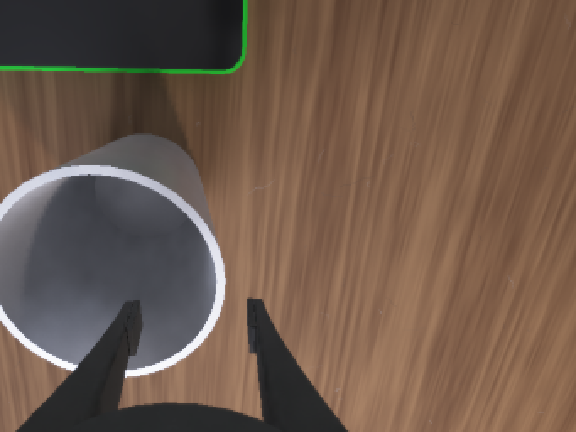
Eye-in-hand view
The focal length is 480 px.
Between the cup at pixel column 107, row 255 and point column 205, row 91, the distance is 10 cm.
In the comparison between point column 222, row 385 and the cup at pixel column 107, row 255, the closer to the camera is the cup at pixel column 107, row 255.
In camera coordinates, point column 450, row 97 has a depth of 25 cm.
The distance from the camera to point column 406, row 199 minus the distance to point column 38, row 348 comes out to 10 cm.
The camera is separated from point column 478, row 333 by 31 cm.
Of point column 497, row 274 and point column 205, row 91, the one in front from the camera's view is point column 205, row 91.
